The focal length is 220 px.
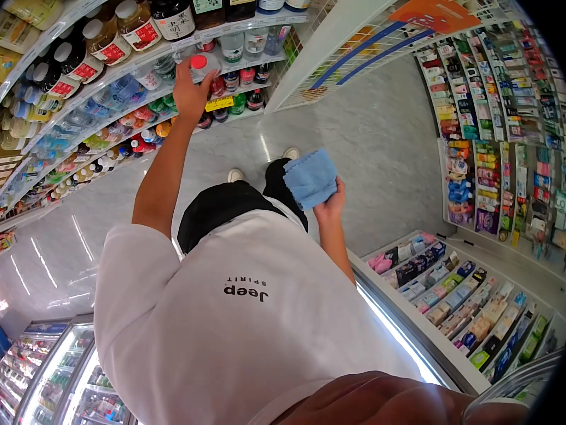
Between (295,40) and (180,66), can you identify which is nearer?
(180,66)

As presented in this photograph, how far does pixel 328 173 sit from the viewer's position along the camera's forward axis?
0.576 metres

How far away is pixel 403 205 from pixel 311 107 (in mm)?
1199

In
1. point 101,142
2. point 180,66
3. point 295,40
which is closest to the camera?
point 180,66

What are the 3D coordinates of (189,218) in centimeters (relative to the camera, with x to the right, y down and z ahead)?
(-21.4, 1.3, 46.6)

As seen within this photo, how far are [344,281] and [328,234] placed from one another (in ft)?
0.732

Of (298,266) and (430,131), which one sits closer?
(298,266)

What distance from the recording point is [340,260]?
51.7 centimetres

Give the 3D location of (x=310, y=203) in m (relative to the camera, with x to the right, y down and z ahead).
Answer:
(0.070, -0.023, 0.556)

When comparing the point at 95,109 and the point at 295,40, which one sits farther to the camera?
the point at 295,40

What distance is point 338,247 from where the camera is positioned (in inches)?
20.87

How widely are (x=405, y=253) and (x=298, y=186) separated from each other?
1685mm

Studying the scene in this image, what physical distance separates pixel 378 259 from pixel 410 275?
332 mm

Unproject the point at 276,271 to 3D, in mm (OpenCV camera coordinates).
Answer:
(-9, 81, 294)

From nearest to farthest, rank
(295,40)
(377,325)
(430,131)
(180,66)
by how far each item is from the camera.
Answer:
1. (377,325)
2. (180,66)
3. (295,40)
4. (430,131)

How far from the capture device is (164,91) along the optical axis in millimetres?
537

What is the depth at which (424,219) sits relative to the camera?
195.0cm

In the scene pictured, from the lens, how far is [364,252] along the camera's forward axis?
1.766m

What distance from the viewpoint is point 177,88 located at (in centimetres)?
37.9

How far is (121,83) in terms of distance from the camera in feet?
1.310

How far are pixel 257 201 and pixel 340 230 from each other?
22.2 centimetres

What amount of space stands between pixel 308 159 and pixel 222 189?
9.63 inches

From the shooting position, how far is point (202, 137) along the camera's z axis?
4.249 feet
